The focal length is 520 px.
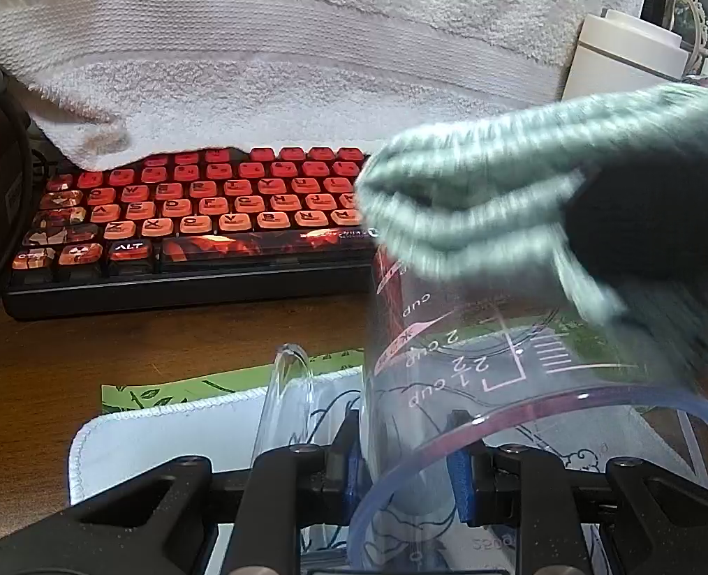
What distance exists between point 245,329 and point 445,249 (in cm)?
12.5

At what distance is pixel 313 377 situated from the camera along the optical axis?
19.5cm

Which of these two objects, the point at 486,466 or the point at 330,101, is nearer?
the point at 486,466

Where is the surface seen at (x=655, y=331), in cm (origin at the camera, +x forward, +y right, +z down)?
(9.4, 6.2, 0.9)

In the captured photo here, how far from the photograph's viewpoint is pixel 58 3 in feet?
0.65

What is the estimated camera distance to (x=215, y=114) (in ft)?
0.98

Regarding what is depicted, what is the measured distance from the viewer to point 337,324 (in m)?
0.22

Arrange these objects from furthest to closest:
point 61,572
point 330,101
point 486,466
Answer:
point 330,101 → point 486,466 → point 61,572

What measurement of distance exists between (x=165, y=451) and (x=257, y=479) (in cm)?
9.3

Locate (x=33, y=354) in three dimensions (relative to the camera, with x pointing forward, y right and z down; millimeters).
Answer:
(186, -136, 27)

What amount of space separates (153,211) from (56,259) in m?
0.06

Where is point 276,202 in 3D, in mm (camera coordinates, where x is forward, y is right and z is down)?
(262, -40, -43)

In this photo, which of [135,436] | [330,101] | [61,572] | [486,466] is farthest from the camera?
[330,101]

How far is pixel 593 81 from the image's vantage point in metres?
0.35

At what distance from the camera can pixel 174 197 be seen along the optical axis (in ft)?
0.82

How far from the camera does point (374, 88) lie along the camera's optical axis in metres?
0.33

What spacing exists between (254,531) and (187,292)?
16.0 cm

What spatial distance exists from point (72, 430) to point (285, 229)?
133 mm

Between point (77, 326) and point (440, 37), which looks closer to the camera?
point (77, 326)

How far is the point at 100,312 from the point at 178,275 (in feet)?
0.13

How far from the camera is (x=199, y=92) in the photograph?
29.0cm

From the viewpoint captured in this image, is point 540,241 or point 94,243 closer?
point 540,241

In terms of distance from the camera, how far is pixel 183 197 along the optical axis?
257mm
